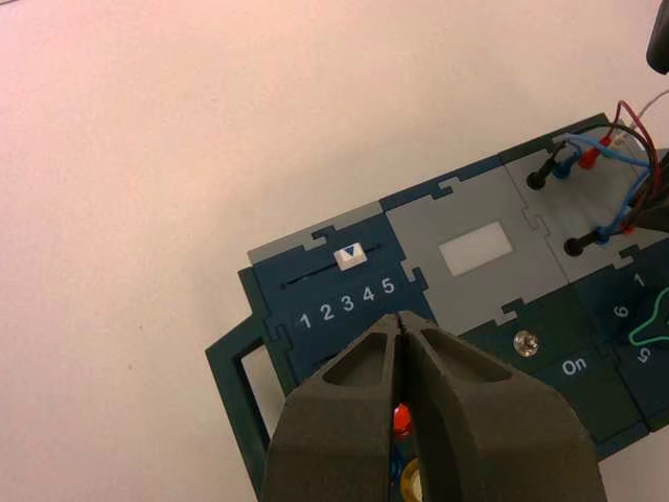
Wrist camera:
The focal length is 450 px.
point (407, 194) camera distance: 13 in.
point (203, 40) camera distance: 18 in.
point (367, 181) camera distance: 17 in.
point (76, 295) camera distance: 16 in.
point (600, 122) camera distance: 14 in.
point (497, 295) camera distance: 12 in.
